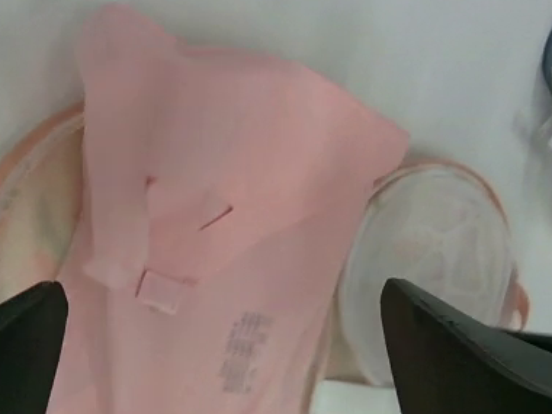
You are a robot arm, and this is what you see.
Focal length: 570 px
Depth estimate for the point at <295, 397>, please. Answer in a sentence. Seen from the camera, the point at <295, 397> lies at a depth of 12.9 in.
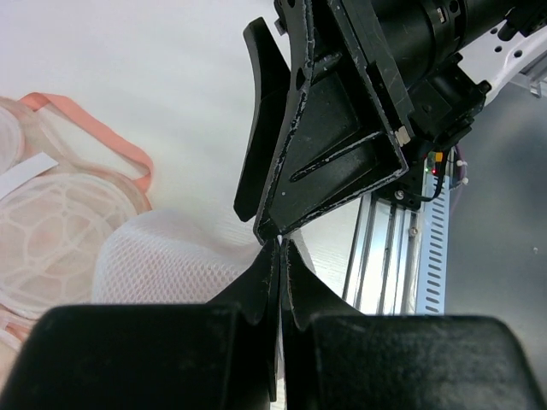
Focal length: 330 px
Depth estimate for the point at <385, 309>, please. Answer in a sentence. Seen from the camera, the point at <385, 309> lies at a depth of 15.7 in.
